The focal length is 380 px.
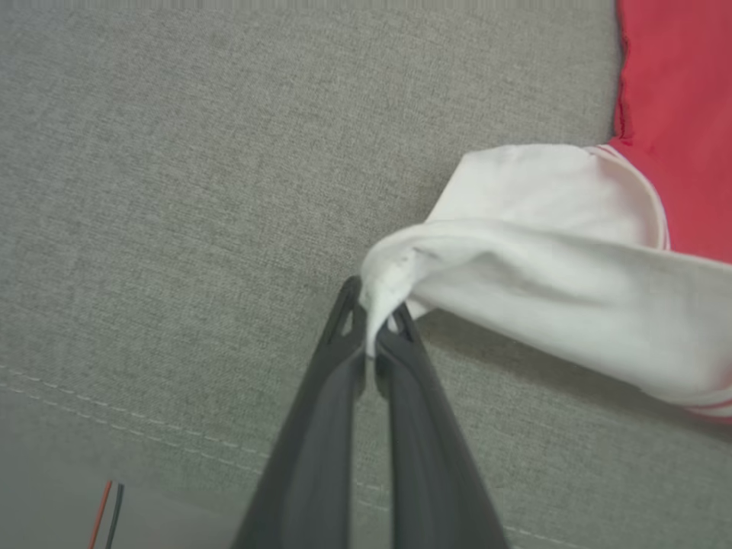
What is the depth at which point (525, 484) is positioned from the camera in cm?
13.1

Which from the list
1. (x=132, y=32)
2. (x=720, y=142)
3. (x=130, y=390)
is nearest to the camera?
(x=130, y=390)

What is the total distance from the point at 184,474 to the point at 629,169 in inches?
7.73

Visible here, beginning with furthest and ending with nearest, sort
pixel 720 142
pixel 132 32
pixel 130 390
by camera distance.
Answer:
1. pixel 720 142
2. pixel 132 32
3. pixel 130 390

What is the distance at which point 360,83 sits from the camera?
0.16 metres

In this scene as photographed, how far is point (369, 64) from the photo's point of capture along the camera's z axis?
16.0 cm

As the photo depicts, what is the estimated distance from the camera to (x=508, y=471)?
13.1 centimetres

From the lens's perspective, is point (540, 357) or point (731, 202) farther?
point (731, 202)

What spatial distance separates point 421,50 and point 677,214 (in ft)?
0.44

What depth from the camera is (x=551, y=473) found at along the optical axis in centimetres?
13.3

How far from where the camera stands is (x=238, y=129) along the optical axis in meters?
0.14

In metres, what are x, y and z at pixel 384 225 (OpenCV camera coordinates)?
(0.007, -0.019, 0.141)

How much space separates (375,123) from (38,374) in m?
0.15

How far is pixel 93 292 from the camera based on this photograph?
12.3 cm

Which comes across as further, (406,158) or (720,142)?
(720,142)

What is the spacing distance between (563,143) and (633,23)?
0.11m

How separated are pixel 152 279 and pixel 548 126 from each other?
0.17m

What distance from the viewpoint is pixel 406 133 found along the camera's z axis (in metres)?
0.15

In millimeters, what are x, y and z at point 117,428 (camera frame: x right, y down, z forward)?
(-81, 51, 118)

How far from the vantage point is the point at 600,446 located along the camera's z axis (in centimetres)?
13.5

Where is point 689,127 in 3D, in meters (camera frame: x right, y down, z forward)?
(0.157, -0.071, 0.176)

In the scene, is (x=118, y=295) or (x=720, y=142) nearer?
(x=118, y=295)

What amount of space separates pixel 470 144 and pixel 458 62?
1.76 inches
